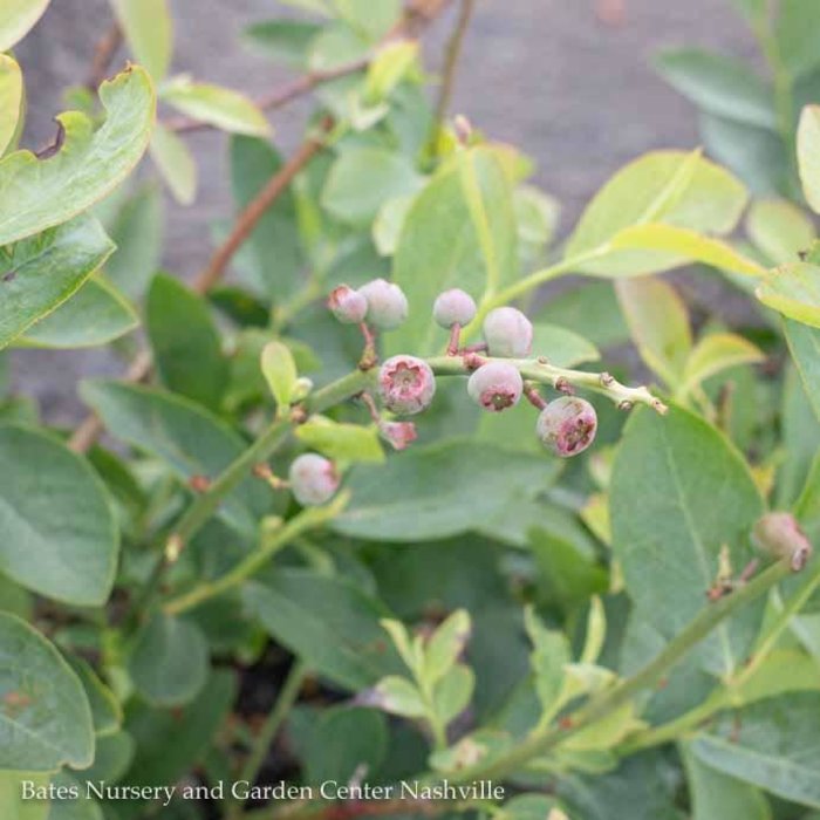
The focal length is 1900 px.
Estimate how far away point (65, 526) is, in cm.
39.2
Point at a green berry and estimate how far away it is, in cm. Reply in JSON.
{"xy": [567, 425], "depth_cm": 30.7}
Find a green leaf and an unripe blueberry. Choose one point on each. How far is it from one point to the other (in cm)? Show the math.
Green leaf: at (681, 526), depth ≈ 38.8 cm
Unripe blueberry: at (407, 384), depth ≈ 31.1 cm
Difference across the image ≈ 6.2 cm
Depth difference = 38.8 - 31.1 = 7.7 cm
Straight-line distance = √(difference across the image² + depth difference²) = √(6.2² + 7.7²) = 9.9 cm
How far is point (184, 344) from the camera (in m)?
0.48
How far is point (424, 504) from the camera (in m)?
0.44
